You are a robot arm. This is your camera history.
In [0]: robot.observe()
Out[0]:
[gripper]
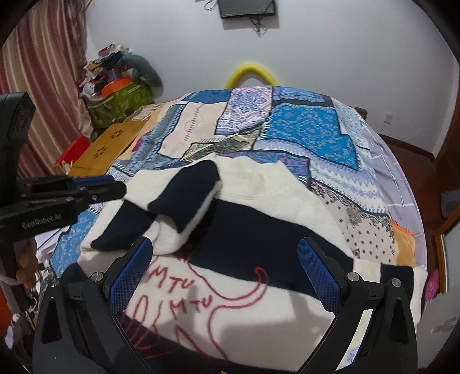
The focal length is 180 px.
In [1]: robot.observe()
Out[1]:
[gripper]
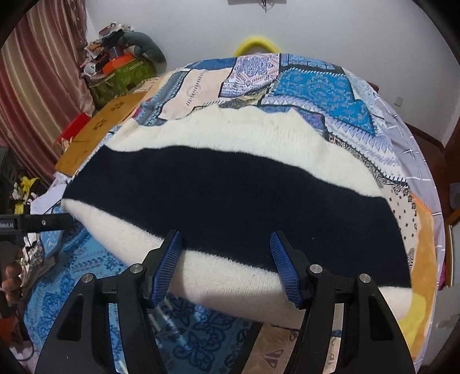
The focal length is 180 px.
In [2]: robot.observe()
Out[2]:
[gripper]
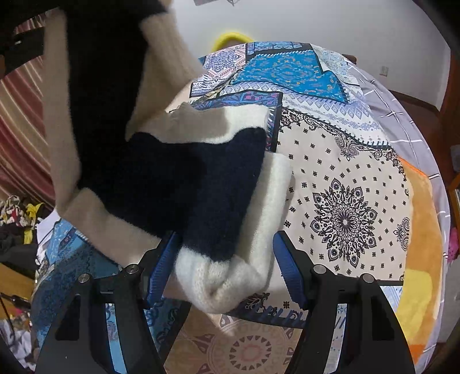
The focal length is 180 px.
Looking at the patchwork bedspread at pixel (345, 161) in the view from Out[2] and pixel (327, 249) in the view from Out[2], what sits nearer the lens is pixel (327, 249) in the view from Out[2].
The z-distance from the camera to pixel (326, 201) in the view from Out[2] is 18.0 cm.
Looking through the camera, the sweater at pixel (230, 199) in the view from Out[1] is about 14.3 cm away.
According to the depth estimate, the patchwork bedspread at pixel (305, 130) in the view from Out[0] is 43.8 cm from the camera.
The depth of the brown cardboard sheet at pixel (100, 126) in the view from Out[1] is 58.8 cm.
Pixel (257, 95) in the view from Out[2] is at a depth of 27.0 cm.
